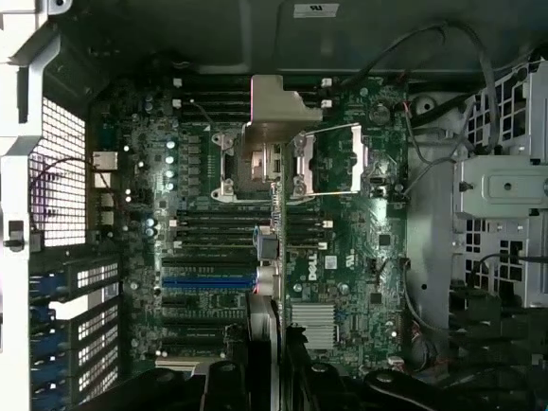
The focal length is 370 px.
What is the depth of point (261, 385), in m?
0.133
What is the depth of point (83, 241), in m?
0.338
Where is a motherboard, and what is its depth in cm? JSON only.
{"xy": [210, 203], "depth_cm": 37.2}
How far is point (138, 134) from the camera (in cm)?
37.4
